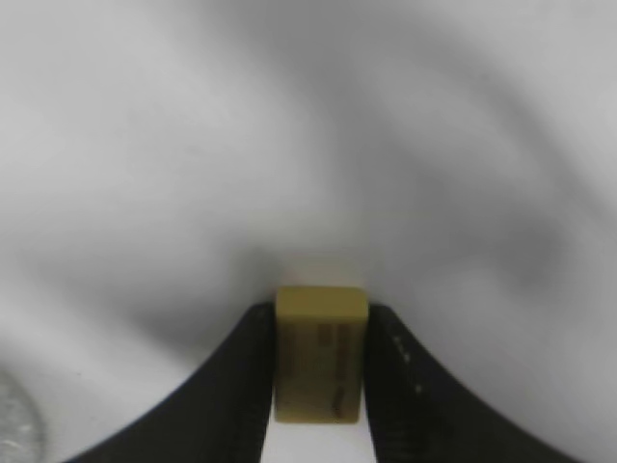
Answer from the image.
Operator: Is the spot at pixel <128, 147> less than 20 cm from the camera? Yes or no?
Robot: yes
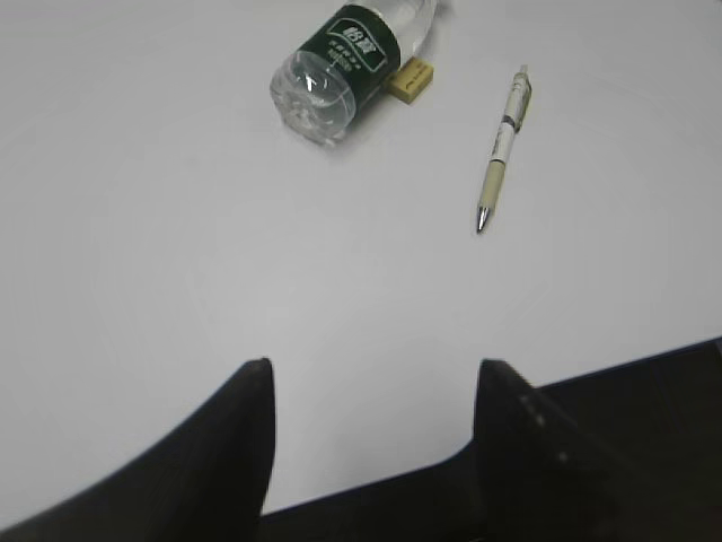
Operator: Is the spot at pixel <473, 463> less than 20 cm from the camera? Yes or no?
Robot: no
